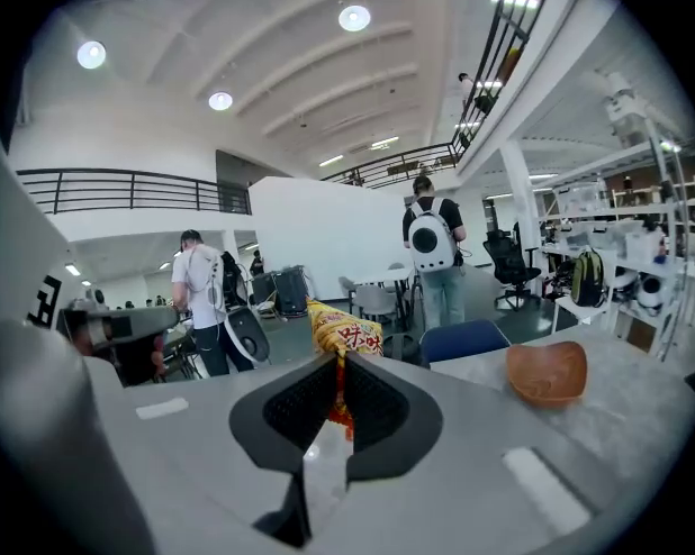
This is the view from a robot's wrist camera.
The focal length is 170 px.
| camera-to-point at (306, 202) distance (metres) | 3.47 |
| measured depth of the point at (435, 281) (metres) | 1.44 |
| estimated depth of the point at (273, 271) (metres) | 3.88 |
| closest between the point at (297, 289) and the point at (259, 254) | point at (297, 289) |
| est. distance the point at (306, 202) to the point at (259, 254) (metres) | 1.98 |
